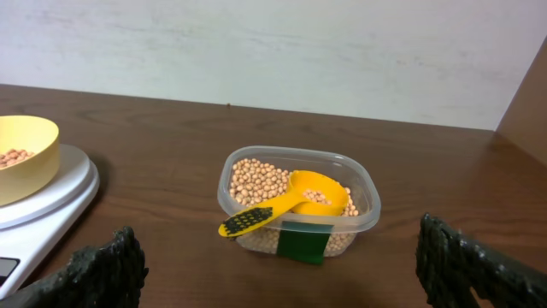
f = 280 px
Need depth of the surface at (159,74) from the camera. Report lengths in centimeters. Round it. Say it as you would aloud.
Answer:
Fifty-seven centimetres.
What distance separates the surface at (330,85) from the camera? Report lengths in centimeters. Round it. Say it as you would aloud.
Answer:
Fifty-nine centimetres.
Note to self: check how much farther the surface at (165,110) is from the camera than the surface at (81,268). Report lengths in centimeters. Round it. Say it as you would aloud.
Answer:
Forty-eight centimetres.
